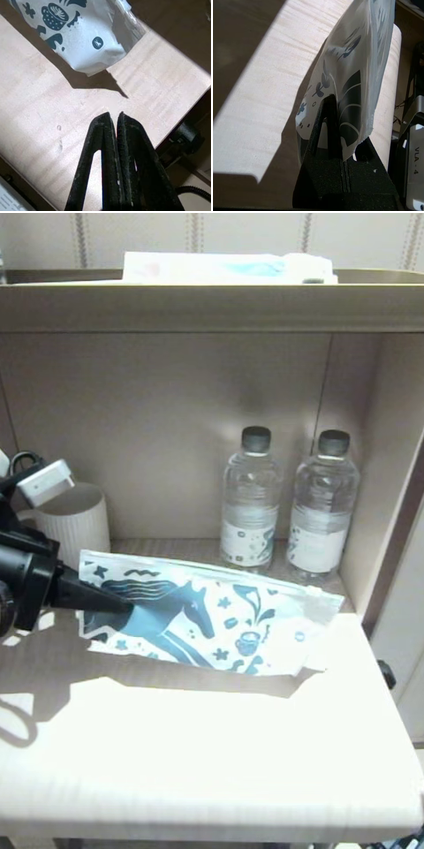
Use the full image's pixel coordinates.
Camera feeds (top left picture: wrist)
How much distance separates the camera from the spot at column 148, row 92 (meters)? Number only.
=> 0.34
Quick check: how far is the spot at column 118, row 96 from the spot at column 166, row 87 (meters)? Number only.
=> 0.05
Tell me how far into the scene the spot at column 166, row 87 sits, measured from the camera. I need it in meters. Number only.
=> 0.35
Depth of the spot at column 117, row 72 from the viewer (meters)? Number only.
=> 0.34
So how far away from us is the spot at column 40, row 119 in this picture (meters)? Number only.
=> 0.32
